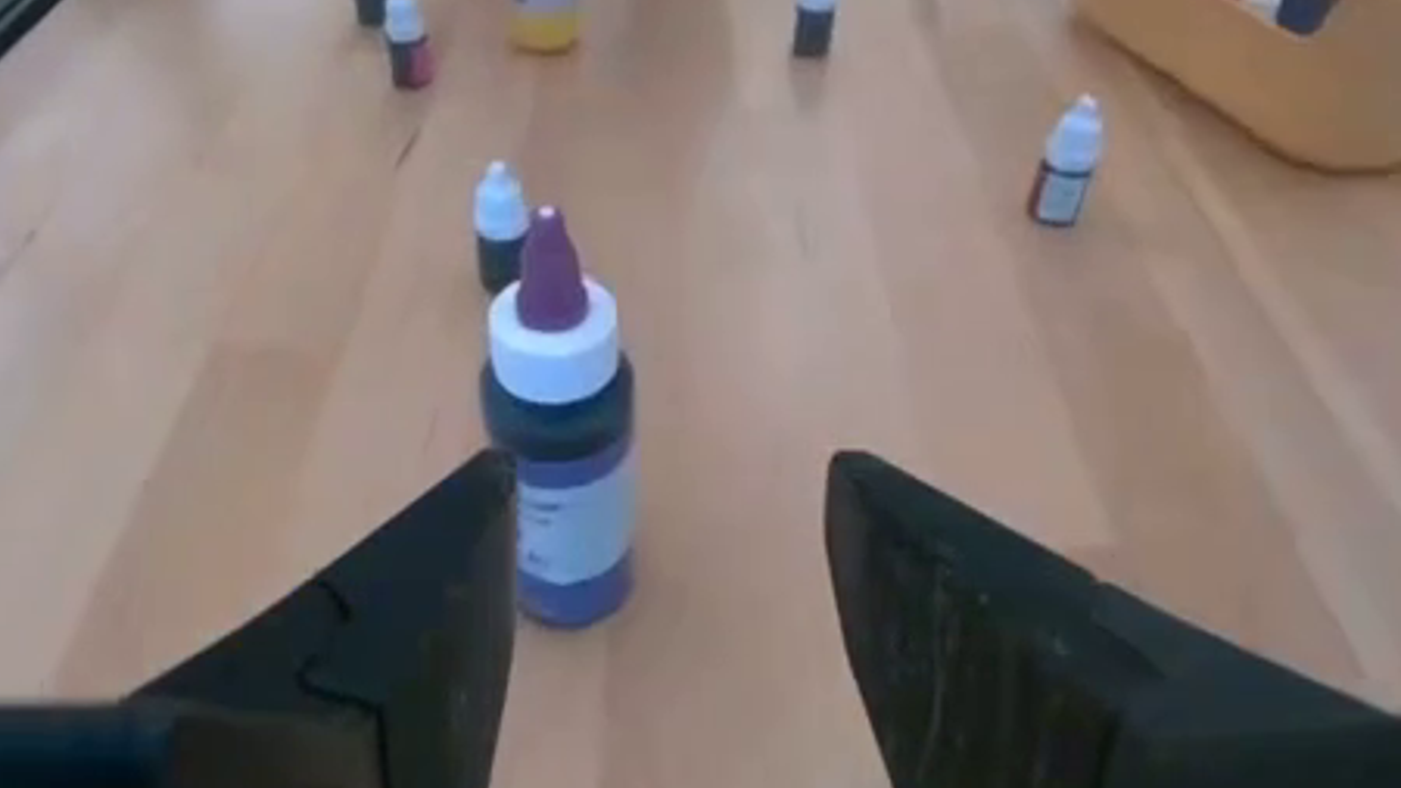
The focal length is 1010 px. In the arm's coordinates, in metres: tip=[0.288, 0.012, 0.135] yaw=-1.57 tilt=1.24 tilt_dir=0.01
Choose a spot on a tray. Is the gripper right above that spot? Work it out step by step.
Tray: at (1340, 45)
Where the gripper would land: below the image
Error right in the image ≈ 0.253 m
Error up in the image ≈ 0.269 m
Image right, in the arm's axes = (cos(yaw), sin(yaw)) = (cos(-1.57), sin(-1.57)) = (0.001, -1.000)
Image up, in the arm's axes = (-sin(yaw), cos(yaw)) = (1.000, 0.001)
Move = error right × image right + error up × image up = 0.253 × (0.001, -1.000) + 0.269 × (1.000, 0.001) = (0.269, -0.253) m
Target = tip + move = (0.288, 0.012) + (0.269, -0.253) = (0.557, -0.241) m
Length of the move = √(0.269² + (-0.253)²) = 0.369 m
Lined up (within 0.02 m)? 0.369 ≥ 0.02, so no
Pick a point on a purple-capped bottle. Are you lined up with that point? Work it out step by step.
Purple-capped bottle: at (555, 425)
Where the gripper would land: below the image
Error right in the image ≈ -0.020 m
Error up in the image ≈ 0.080 m
Image right, in the arm's axes = (cos(yaw), sin(yaw)) = (cos(-1.57), sin(-1.57)) = (0.001, -1.000)
Image up, in the arm's axes = (-sin(yaw), cos(yaw)) = (1.000, 0.001)
Move = error right × image right + error up × image up = -0.020 × (0.001, -1.000) + 0.080 × (1.000, 0.001) = (0.080, 0.020) m
Target = tip + move = (0.288, 0.012) + (0.080, 0.020) = (0.368, 0.032) m
Length of the move = √(0.080² + 0.020²) = 0.082 m
Lined up (within 0.02 m)? 0.082 ≥ 0.02, so no
